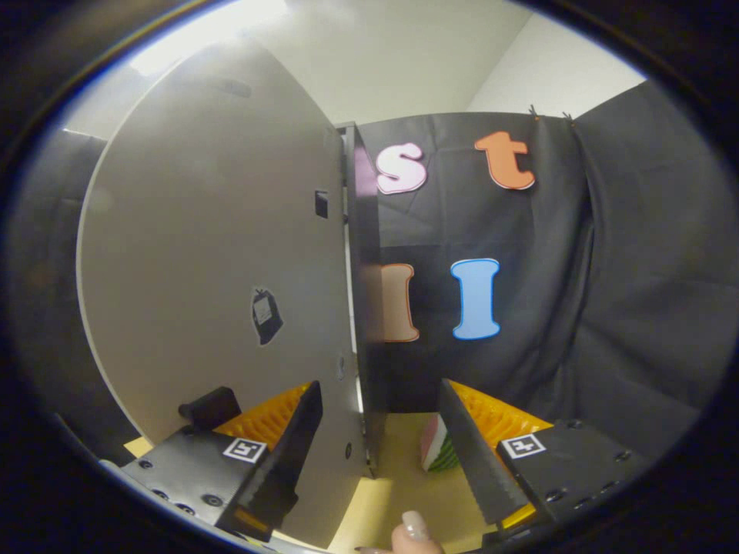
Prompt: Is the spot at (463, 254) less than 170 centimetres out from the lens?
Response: yep

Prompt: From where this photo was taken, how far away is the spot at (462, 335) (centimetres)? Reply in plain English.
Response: Along the camera's viewing axis, the spot at (462, 335) is 77.4 centimetres out.

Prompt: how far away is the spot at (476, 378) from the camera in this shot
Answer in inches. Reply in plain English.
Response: Along the camera's viewing axis, the spot at (476, 378) is 30.2 inches out.

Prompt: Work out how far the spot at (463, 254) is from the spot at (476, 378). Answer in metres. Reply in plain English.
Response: The segment joining the spot at (463, 254) and the spot at (476, 378) has a length of 0.500 metres.

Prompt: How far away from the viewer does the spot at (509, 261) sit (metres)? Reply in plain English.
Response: The camera is separated from the spot at (509, 261) by 0.709 metres.

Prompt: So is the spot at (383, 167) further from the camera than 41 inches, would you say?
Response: nope

